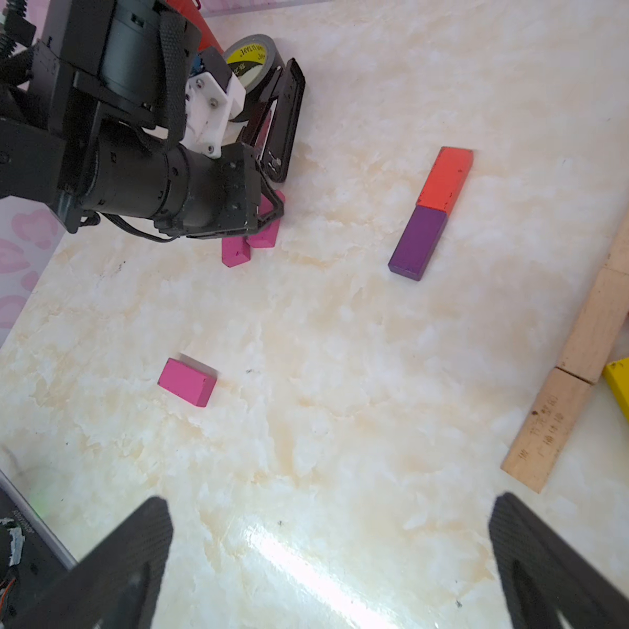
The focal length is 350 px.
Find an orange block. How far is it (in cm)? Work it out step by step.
Position in the image: (441, 191)
Edges: (433, 208), (460, 148)
Apparent size = √((460 - 433)² + (208 - 148)²) = 66 px
Real size ≈ 6.0 cm
Depth = focal length · real size / apparent size = 350 · 6.0 / 66 = 31.8 cm
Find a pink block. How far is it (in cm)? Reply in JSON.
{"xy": [182, 381], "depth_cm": 36.1}
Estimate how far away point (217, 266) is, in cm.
41.3
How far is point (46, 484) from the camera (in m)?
0.410
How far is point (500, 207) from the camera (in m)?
0.307
